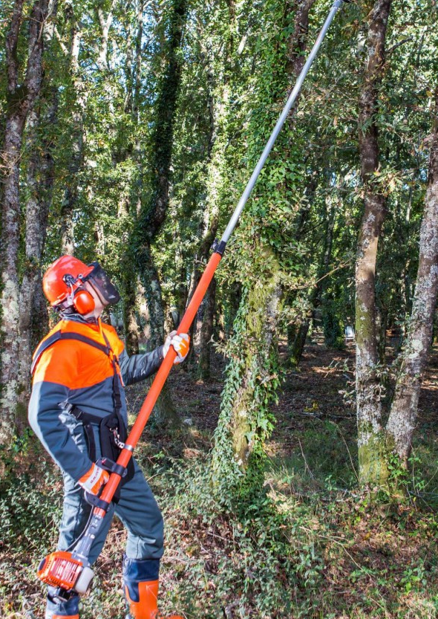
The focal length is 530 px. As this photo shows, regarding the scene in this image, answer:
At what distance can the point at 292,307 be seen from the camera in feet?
21.7

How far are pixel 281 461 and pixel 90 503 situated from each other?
6692mm

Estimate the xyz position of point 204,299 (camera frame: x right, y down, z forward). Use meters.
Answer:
(-0.50, -0.33, 18.76)

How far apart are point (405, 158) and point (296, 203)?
9745mm

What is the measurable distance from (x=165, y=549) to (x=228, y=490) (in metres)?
1.09

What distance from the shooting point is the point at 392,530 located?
6609mm

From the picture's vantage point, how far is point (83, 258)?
55.9 ft

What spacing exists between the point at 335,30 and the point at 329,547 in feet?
29.3

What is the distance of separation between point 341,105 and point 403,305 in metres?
11.3

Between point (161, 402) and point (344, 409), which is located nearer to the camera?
point (161, 402)

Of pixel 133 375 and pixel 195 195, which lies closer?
pixel 133 375

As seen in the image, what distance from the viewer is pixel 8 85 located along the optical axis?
7.74 metres

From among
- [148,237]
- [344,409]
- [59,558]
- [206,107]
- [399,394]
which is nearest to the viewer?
[59,558]

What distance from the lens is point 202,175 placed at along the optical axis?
635 inches

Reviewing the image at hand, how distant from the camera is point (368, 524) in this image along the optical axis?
21.8 ft

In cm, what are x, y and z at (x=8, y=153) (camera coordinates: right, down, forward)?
(-286, -212, 742)

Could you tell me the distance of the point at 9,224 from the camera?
7.63 meters

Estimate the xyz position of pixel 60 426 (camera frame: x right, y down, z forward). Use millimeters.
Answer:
(-1016, 754, 3446)

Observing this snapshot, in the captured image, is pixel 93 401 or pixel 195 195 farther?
pixel 195 195

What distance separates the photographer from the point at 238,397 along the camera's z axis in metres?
6.55

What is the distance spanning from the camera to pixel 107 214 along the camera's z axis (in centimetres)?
1827

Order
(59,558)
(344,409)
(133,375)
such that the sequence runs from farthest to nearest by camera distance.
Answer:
(344,409) > (133,375) > (59,558)

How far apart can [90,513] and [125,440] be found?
0.55 meters
